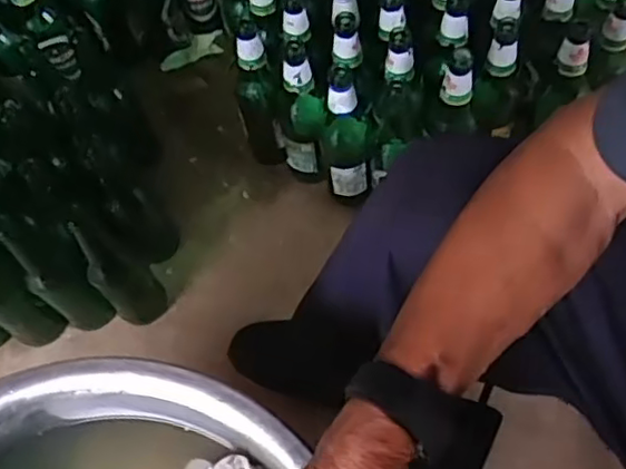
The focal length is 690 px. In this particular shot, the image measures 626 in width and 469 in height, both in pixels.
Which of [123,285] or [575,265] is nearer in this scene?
[575,265]

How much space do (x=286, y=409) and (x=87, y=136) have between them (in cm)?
42.7

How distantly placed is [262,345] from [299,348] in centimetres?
4.8

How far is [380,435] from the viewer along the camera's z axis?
34.5 cm

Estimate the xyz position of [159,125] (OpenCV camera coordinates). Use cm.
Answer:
(-23.9, -17.1, 107.0)

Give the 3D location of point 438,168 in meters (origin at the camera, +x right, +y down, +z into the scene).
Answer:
(0.087, -0.046, 0.478)

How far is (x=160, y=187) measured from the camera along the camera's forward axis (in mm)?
1042

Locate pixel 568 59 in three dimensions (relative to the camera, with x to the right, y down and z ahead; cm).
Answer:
(30.9, -21.2, 82.6)

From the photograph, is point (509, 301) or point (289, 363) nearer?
point (509, 301)

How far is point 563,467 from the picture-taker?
0.840m

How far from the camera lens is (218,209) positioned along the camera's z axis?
3.386ft

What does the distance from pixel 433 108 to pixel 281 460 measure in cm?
49.8

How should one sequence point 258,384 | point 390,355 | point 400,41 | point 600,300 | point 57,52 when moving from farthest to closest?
point 57,52 → point 258,384 → point 400,41 → point 600,300 → point 390,355

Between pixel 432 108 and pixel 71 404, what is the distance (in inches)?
21.56

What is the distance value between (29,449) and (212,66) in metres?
0.724

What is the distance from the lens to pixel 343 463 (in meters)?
0.342

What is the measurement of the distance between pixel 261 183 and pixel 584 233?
2.322 feet

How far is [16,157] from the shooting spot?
2.899 feet

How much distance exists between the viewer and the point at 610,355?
453 mm

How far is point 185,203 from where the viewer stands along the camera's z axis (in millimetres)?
1033

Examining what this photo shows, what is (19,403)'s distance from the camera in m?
0.576

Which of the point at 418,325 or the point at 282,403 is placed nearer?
the point at 418,325

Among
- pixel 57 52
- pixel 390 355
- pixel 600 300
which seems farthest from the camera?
pixel 57 52
